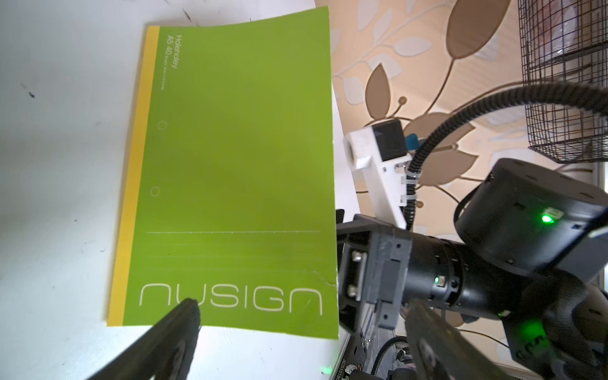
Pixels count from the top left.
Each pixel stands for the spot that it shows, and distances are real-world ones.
How far do you reckon the point at 418,212 is from the point at 490,297? 38.3 cm
How far do you reckon the point at 418,87 is from the point at 75,78? 51.8 cm
How far do you reckon the point at 200,336 is from the point at 386,107? 51.1 cm
What's nearer the camera in this picture, the point at 386,107 or the point at 200,336? The point at 200,336
